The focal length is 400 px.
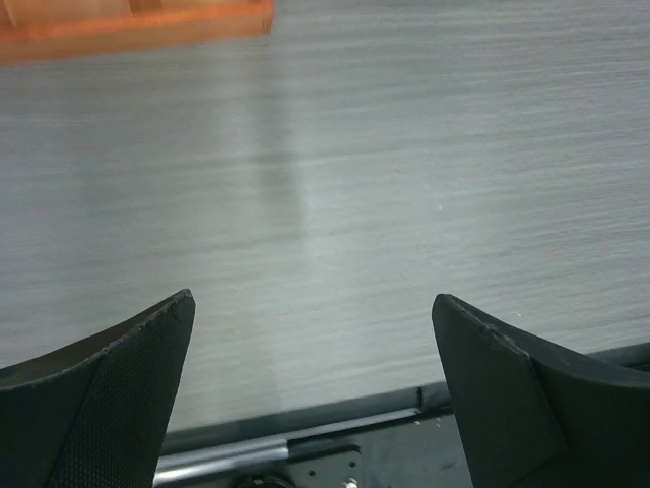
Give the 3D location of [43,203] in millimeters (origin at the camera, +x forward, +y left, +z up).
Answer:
(290, 208, 31)

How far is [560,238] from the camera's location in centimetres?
38.7

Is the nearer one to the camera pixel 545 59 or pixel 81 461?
pixel 81 461

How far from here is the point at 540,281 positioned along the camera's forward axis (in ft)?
1.292

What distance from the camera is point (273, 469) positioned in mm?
370

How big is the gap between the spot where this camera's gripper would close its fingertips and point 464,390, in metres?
0.060

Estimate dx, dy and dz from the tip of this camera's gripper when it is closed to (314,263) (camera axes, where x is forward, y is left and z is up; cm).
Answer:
(19.3, 0.7, 0.3)

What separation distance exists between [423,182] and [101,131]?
0.840 ft

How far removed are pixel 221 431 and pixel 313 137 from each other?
27.1 centimetres

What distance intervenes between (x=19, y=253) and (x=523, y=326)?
0.448 m

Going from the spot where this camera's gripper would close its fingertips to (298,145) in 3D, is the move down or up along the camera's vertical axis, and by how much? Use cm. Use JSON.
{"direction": "up", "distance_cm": 9.8}

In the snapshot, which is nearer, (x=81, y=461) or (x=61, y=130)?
(x=81, y=461)

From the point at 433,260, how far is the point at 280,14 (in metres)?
0.238

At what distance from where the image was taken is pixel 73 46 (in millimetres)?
264

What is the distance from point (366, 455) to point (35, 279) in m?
0.332

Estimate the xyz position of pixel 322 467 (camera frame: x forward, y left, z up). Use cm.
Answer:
(38.6, 0.3, -21.5)

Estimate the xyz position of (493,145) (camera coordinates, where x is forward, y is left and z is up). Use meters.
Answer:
(0.352, -0.148, 0.089)

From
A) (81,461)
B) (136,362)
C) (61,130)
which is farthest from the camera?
(61,130)

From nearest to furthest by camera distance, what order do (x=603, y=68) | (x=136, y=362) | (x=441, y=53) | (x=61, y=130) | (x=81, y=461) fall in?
(x=81, y=461), (x=136, y=362), (x=61, y=130), (x=441, y=53), (x=603, y=68)

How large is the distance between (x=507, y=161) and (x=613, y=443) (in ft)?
1.106

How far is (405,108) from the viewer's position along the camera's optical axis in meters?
0.329

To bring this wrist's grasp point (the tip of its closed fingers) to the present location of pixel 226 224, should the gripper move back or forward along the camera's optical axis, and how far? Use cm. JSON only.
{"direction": "forward", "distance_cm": 17.1}

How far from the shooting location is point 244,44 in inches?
11.58

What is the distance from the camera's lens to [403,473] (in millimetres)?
407

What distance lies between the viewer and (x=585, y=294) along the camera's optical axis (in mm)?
409

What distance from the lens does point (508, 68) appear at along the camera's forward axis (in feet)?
1.111

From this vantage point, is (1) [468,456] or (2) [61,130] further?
(2) [61,130]
